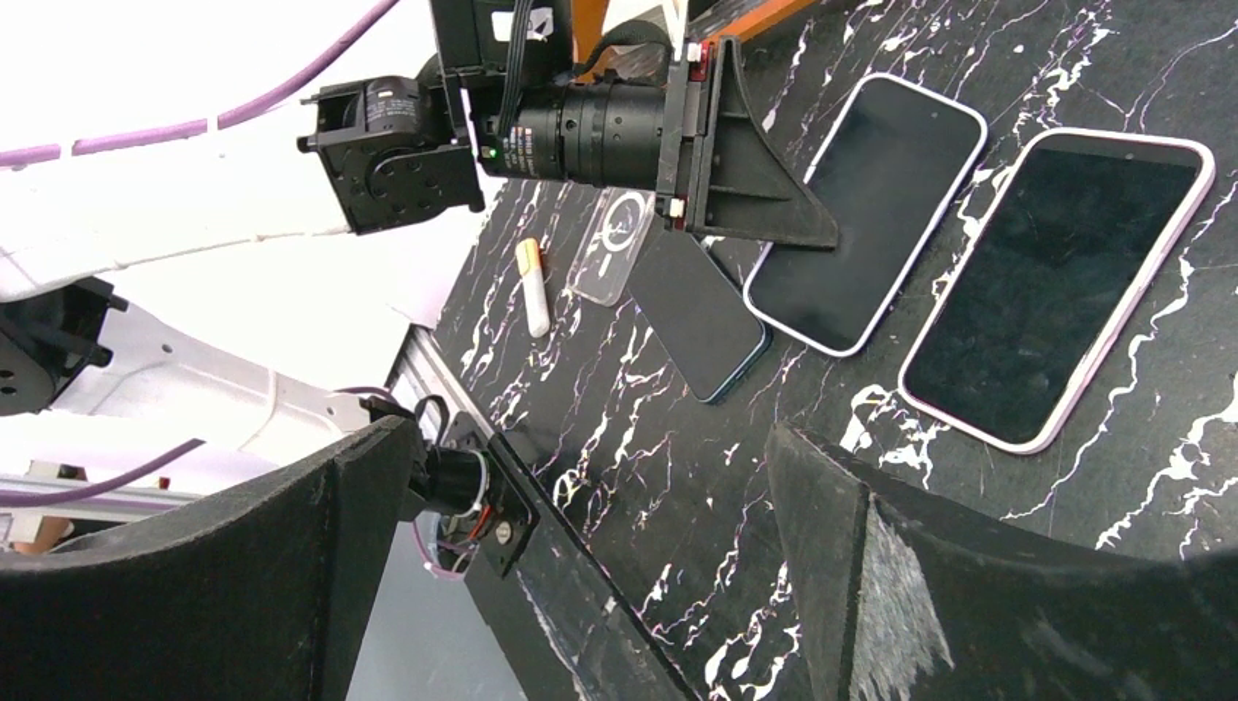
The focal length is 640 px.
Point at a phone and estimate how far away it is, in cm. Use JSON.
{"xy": [1102, 193], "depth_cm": 28.3}
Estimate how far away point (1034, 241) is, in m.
0.300
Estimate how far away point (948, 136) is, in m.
0.357
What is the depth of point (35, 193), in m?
0.298
